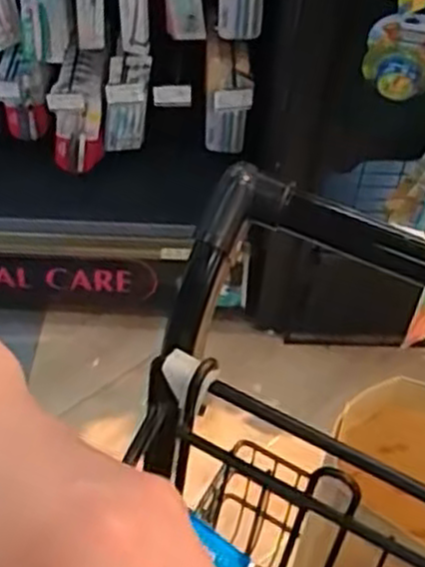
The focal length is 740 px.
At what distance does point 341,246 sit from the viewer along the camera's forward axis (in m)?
0.44

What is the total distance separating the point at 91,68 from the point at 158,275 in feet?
1.49

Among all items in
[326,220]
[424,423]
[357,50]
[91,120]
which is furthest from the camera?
[91,120]

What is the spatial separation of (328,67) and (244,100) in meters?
0.17

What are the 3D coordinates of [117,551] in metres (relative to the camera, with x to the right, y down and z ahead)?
(-0.021, 0.058, 0.169)

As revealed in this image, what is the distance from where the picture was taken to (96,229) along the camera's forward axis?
155.6cm

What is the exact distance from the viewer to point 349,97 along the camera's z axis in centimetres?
137.7

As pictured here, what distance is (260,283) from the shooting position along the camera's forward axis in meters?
1.62

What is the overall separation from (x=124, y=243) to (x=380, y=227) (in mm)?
1168

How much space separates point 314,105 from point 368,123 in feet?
0.38

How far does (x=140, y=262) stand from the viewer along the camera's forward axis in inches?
62.12

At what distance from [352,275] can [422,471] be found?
35.01 inches

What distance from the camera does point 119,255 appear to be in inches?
62.13

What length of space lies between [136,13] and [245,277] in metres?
0.61

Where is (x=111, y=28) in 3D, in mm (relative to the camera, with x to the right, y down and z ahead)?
(-196, -493, 1378)

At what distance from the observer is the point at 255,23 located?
4.519 feet

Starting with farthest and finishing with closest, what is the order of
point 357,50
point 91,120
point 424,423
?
point 91,120 > point 357,50 > point 424,423

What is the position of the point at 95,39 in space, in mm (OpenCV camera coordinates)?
(-230, -479, 1401)

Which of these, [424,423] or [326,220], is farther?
[424,423]

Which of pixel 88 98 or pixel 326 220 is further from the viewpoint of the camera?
pixel 88 98

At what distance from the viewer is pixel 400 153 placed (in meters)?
1.39

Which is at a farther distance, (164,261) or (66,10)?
(164,261)

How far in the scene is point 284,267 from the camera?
1561 millimetres
